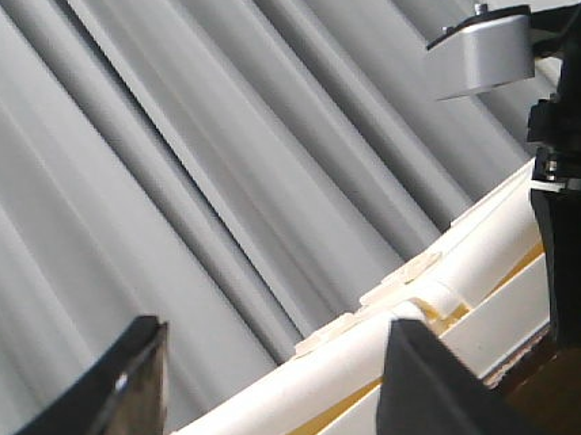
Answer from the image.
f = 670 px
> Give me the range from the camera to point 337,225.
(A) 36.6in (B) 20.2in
A
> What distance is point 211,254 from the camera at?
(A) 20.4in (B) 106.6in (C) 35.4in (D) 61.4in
C
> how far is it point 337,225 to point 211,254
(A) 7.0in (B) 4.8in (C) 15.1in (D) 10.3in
A
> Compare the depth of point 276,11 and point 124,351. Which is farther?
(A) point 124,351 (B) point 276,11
B
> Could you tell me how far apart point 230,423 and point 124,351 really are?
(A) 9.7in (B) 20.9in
A
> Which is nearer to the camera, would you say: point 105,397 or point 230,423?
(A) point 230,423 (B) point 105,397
B
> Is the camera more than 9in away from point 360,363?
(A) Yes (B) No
A
